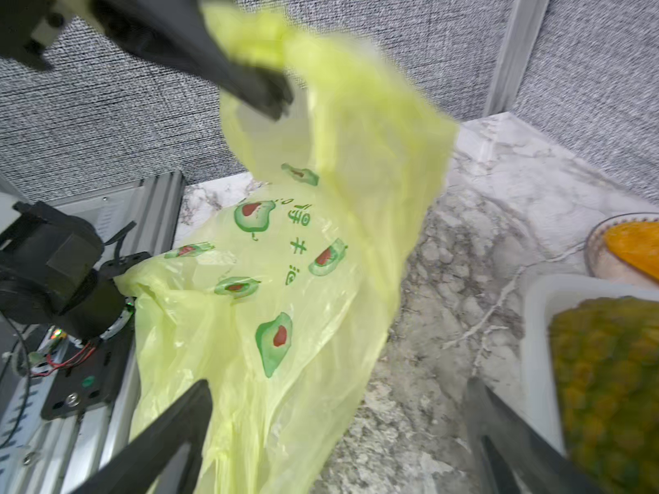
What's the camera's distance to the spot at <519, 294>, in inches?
about 12.9 inches
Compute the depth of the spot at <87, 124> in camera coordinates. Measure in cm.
about 50.1 centimeters
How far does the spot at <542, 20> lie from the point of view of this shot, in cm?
about 51.4 centimeters
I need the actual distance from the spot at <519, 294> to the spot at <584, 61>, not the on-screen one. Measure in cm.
about 44.3 centimeters
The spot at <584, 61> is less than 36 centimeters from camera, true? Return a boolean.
false
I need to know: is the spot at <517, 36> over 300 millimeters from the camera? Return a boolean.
true
